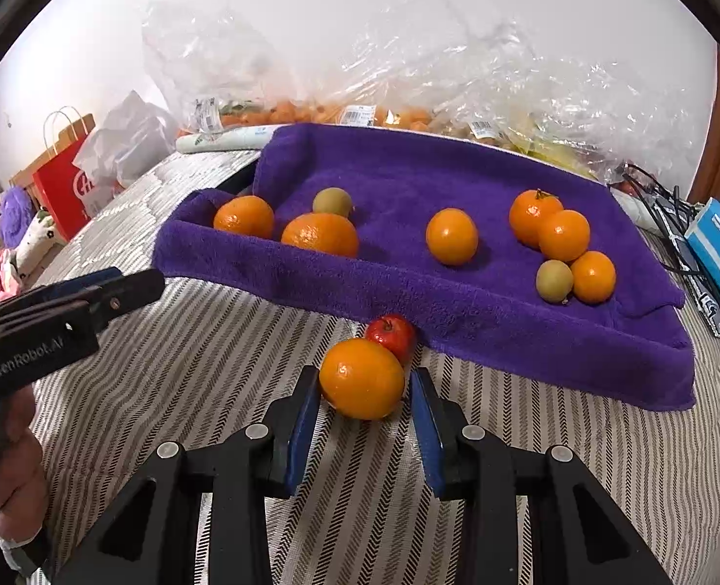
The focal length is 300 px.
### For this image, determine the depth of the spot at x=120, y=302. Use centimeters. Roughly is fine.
11

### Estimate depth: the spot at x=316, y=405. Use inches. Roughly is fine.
4

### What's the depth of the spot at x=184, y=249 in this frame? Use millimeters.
171

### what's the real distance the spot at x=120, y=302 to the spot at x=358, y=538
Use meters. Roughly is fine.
0.14

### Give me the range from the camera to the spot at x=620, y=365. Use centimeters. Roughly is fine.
10

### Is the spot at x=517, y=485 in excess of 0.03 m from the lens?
yes

